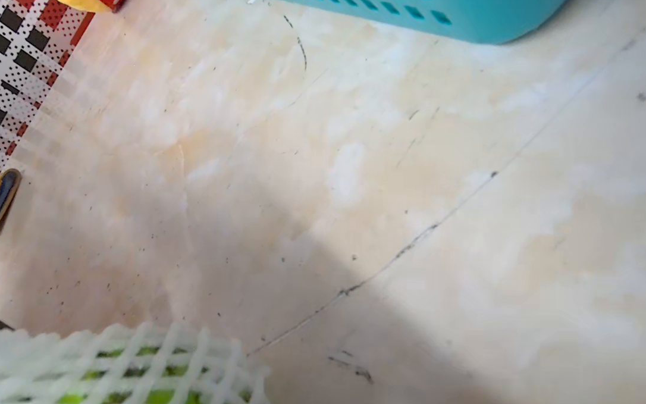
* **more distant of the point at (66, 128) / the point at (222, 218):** point at (66, 128)
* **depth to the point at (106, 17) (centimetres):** 43
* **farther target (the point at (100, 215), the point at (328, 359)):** point at (100, 215)
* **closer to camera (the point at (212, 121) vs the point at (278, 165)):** point at (278, 165)
